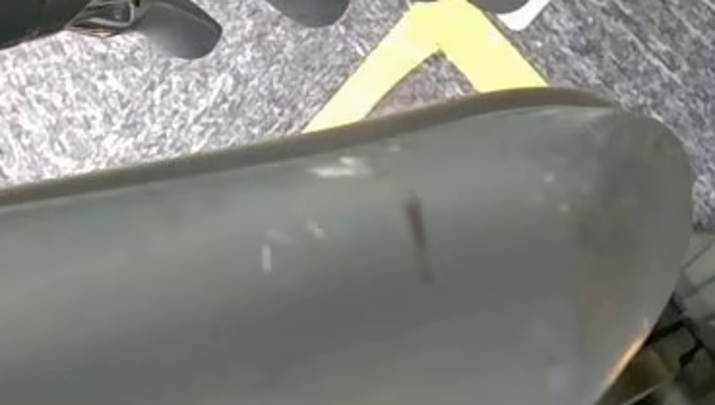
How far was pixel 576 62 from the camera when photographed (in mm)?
633

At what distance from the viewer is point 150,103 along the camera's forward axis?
81.0cm

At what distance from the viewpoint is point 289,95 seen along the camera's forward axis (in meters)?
0.745

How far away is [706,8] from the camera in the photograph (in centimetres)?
59.3

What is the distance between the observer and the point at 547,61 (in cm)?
64.1

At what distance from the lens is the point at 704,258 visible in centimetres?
58.6

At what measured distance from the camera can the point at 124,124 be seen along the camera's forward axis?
0.827 meters

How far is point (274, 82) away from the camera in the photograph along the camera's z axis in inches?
29.53

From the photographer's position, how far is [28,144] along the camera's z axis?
2.910ft
